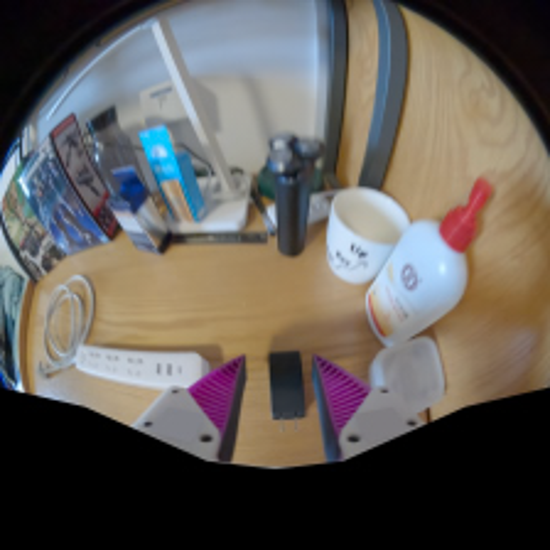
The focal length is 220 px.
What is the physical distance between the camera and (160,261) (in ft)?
0.997

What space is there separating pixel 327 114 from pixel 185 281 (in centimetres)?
38.4

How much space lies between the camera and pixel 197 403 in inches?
3.40

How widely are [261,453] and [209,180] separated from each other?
0.421 m

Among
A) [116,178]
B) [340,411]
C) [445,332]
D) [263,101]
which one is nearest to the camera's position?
[340,411]

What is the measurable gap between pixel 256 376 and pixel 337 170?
417mm

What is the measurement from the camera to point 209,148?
252 mm

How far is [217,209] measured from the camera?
322 millimetres

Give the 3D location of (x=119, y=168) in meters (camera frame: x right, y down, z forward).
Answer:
(-0.240, -0.163, 0.229)

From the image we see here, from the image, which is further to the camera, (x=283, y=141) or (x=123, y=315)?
(x=123, y=315)

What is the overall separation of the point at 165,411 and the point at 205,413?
0.019 metres

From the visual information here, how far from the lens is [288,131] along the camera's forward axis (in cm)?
37.3

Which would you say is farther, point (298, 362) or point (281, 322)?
point (281, 322)

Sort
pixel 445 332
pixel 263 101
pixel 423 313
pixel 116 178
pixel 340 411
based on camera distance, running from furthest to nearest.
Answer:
pixel 263 101 > pixel 116 178 > pixel 445 332 > pixel 423 313 > pixel 340 411

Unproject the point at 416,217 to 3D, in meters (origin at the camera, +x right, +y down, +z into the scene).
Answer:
(0.162, -0.066, 0.202)

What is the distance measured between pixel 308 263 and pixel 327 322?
87 millimetres

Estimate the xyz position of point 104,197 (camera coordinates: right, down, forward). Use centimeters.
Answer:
(-33.8, -15.1, 29.7)

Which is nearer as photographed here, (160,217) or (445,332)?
(445,332)

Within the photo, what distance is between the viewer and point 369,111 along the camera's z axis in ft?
0.732

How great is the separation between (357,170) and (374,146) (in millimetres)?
129

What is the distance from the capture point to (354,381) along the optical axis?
109 millimetres

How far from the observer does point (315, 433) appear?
177mm

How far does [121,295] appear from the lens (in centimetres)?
27.2
